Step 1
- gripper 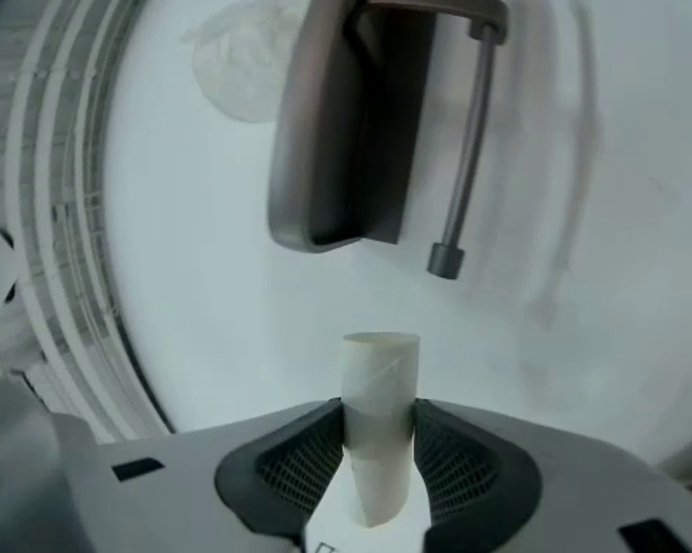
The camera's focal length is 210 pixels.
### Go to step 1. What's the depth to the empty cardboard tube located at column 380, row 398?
8.9 cm

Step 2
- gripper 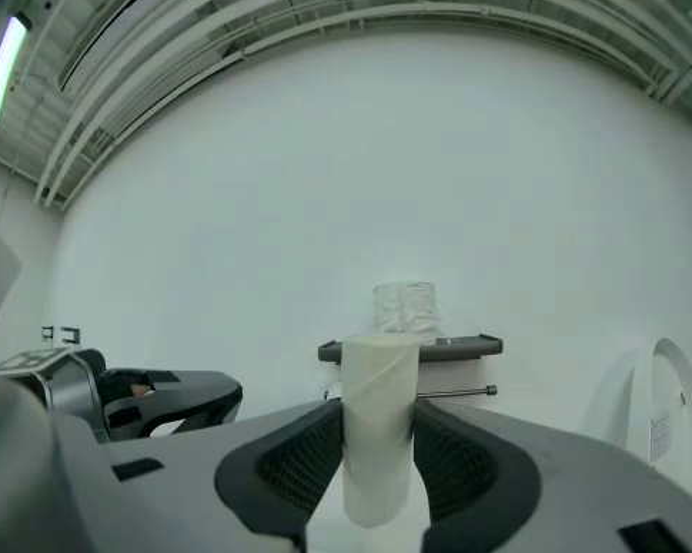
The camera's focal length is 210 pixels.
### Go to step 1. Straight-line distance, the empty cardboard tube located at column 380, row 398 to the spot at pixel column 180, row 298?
44.7 cm

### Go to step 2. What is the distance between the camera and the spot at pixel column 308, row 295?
45.8 cm

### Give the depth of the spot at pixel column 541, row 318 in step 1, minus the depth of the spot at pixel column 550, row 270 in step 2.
-22.3 cm

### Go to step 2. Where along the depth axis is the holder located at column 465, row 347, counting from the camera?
27.5 cm

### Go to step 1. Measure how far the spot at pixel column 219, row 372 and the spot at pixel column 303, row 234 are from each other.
40.1 cm

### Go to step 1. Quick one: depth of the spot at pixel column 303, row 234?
10.0 cm

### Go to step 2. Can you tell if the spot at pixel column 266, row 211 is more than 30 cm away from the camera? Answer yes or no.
yes

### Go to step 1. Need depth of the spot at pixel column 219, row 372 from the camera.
36.5 cm

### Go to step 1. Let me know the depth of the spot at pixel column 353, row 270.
19.8 cm

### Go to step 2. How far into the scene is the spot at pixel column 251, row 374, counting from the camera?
44.8 cm

